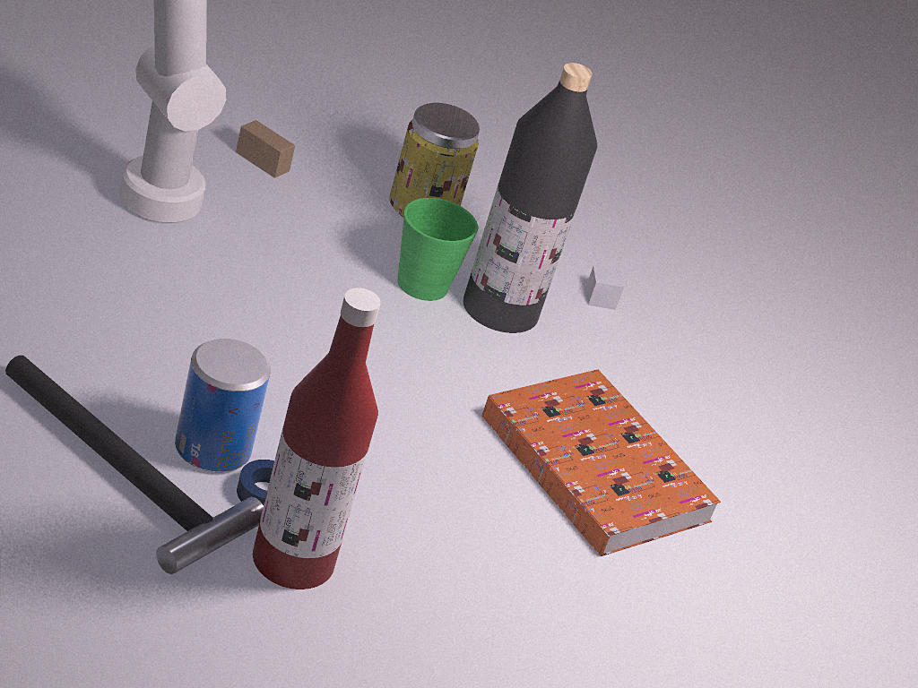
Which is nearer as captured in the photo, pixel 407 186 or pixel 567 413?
pixel 567 413

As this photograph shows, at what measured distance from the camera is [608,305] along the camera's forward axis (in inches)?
81.91

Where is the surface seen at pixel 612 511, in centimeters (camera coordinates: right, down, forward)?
(15.0, 16.3, 176.1)

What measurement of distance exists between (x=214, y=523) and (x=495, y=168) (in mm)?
795

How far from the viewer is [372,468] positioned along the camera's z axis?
1.77 meters

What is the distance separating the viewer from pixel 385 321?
1.96 meters

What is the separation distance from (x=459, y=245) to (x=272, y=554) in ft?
1.61

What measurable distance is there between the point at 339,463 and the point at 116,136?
743 millimetres

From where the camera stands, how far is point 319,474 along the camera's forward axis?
1532mm

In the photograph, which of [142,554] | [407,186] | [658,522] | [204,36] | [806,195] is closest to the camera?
[142,554]

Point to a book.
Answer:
[600, 461]

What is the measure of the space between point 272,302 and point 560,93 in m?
0.38

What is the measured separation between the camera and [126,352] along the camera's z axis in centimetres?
181.4

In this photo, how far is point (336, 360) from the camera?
149.0cm

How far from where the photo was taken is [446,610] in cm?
164.1

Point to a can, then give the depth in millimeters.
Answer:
(221, 405), 1653 millimeters

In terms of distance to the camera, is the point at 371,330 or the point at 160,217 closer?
the point at 371,330

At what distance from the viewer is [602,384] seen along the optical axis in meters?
1.92

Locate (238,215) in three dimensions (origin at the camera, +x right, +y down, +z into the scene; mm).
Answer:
(-249, -146, 2049)
